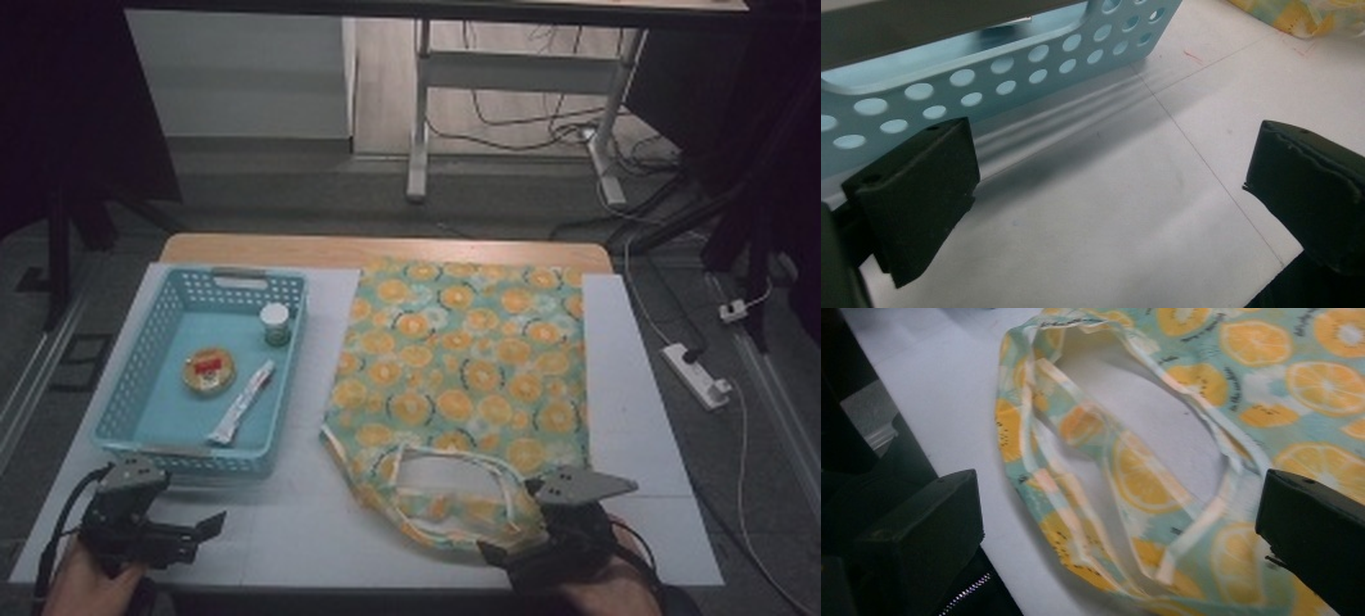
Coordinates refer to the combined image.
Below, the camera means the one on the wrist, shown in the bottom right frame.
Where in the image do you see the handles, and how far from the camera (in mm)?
(1142,467), 160 mm

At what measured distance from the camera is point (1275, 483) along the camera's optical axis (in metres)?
0.083

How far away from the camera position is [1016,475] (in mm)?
152

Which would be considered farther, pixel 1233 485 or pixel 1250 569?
pixel 1233 485

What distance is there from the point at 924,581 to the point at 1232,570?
0.404 ft

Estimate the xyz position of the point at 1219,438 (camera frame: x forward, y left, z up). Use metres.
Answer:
(0.175, -0.080, 0.015)

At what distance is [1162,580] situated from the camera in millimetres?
129

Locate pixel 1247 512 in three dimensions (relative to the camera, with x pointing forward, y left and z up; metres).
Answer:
(0.145, -0.081, -0.027)

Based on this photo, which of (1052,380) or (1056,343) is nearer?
(1052,380)

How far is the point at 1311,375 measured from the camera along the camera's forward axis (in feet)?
0.615

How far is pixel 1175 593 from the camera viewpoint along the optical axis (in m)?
0.127

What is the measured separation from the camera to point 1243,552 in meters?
0.132

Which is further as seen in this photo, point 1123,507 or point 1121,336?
point 1121,336

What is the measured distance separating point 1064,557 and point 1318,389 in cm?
19.3

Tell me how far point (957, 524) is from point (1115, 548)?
9.2cm

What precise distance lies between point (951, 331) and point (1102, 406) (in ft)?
0.648

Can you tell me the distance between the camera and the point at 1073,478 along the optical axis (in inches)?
6.63

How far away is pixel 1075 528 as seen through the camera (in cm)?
13.3
